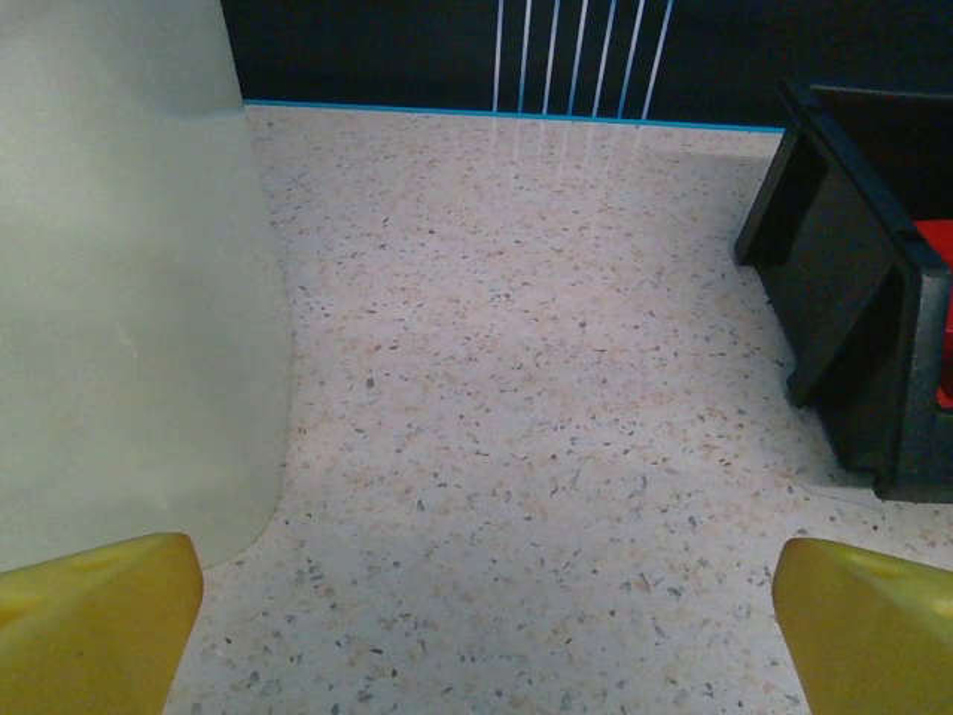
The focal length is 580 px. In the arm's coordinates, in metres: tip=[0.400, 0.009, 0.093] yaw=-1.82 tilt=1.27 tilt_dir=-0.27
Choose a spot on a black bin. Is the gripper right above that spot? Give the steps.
Black bin: pixel (855, 282)
Where the gripper would land: (467, 711)
Error right in the image: about 0.124 m
Error up in the image: about 0.113 m
Image right, in the arm's axes = (cos(yaw), sin(yaw)) = (cos(-1.82), sin(-1.82)) = (-0.247, -0.969)
Image up, in the arm's axes = (-sin(yaw), cos(yaw)) = (0.969, -0.247)
Move = error right * image right + error up * image up = 0.124 * (-0.247, -0.969) + 0.113 * (0.969, -0.247) = (0.079, -0.148) m
Target = tip + move = (0.400, 0.009) + (0.079, -0.148) = (0.479, -0.139) m
Length of the move = sqrt(0.079^2 + (-0.148)^2) = 0.168 m
Lined up (within 0.02 m)? 0.168 >= 0.02, so no
